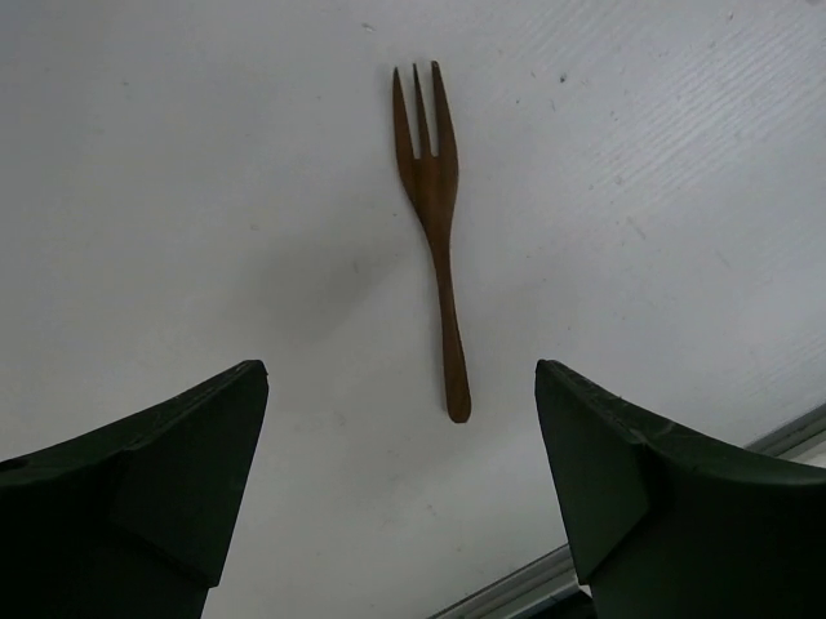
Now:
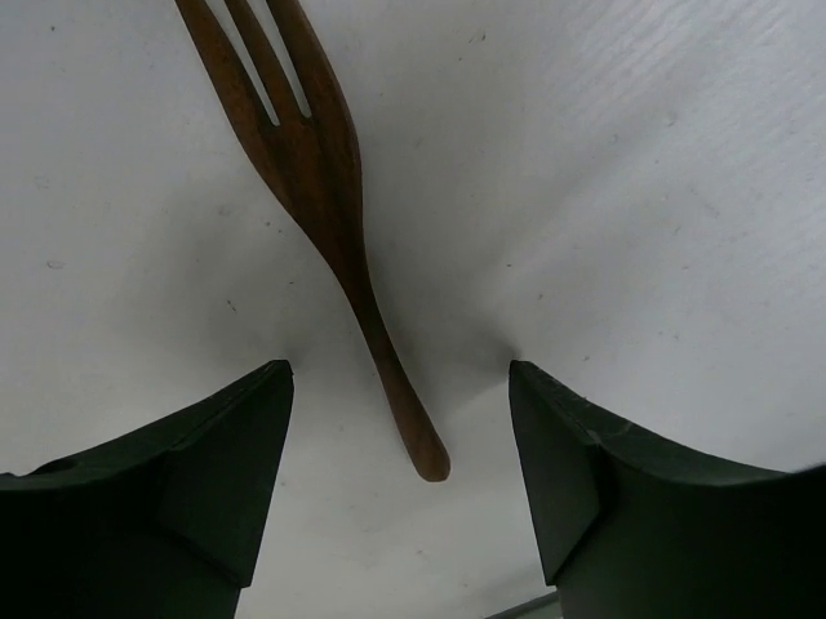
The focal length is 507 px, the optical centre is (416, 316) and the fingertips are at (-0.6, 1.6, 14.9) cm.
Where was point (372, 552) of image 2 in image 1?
[393, 502]
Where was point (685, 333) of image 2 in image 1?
[629, 316]
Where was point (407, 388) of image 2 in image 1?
[456, 333]
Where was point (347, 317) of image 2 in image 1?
[429, 282]
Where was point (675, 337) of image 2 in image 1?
[623, 318]
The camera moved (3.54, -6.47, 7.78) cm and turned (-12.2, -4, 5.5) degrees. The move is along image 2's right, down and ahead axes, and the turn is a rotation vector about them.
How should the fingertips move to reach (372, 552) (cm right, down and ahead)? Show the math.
Match in image 1: (393, 502)
Lens distortion: small
Corrected for the turn = (393, 502) rotated by (12.2, 4, -5.5) degrees = (441, 387)
Parallax in y = 387 - 552 = -165 px
Pixels from centre = 387 - 316 = 71 px
Depth = (focal length * move down - pixels from centre * move ahead) / parallax = (507 * (-6.47) - 71 * 7.78) / (-165) = (-3280.29 - 552.38) / (-165) = -3832.67 / (-165) = 23.2 cm
Right of the camera = (x - centre x) * depth / focal length = (372 - 416) * 23.2 / 507 = -2.0 cm
Down from the camera = (y - centre y) * depth / focal length = (552 - 316) * 23.2 / 507 = 10.8 cm
Offset = (right, down, depth) - fingertips = (-2.0, 10.8, 23.2) - (-0.6, 1.6, 14.9) = (-1.4, 9.2, 8.3) cm
If I closed now, would that point be between the fingertips? no
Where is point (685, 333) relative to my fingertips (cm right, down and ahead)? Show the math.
Match in image 1: (629, 316)
Lens distortion: small
Corrected for the turn = (629, 316) rotated by (12.2, 4, -5.5) degrees = (672, 181)
Parallax in y = 181 - 333 = -152 px
Pixels from centre = 181 - 316 = -135 px
Depth = (focal length * move down - pixels from centre * move ahead) / parallax = (507 * (-6.47) - (-135) * 7.78) / (-152) = (-3280.29 - (-1050.3)) / (-152) = -2229.99 / (-152) = 14.7 cm
Right of the camera = (x - centre x) * depth / focal length = (685 - 416) * 14.7 / 507 = 7.8 cm
Down from the camera = (y - centre y) * depth / focal length = (333 - 316) * 14.7 / 507 = 0.5 cm
Offset = (right, down, depth) - fingertips = (7.8, 0.5, 14.7) - (-0.6, 1.6, 14.9) = (8.4, -1.1, -0.2) cm
If I closed now, would that point be between the fingertips? no
